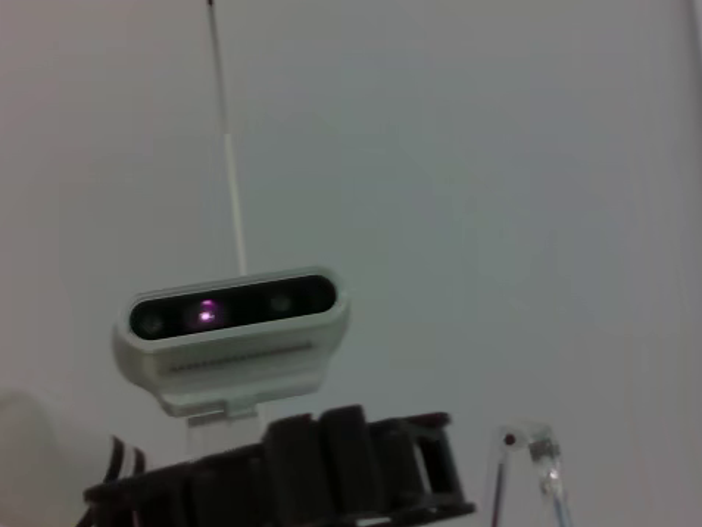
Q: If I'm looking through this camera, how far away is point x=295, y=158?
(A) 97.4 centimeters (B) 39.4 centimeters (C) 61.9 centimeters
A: C
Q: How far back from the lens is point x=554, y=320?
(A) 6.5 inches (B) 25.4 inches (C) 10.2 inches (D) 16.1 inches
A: B
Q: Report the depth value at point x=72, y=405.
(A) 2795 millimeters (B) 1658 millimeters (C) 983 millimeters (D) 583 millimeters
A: D
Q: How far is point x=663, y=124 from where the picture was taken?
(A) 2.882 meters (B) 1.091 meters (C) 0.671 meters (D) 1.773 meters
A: C
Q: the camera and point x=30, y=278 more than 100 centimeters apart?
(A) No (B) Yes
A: A
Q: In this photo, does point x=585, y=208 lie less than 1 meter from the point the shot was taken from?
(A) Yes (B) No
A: A
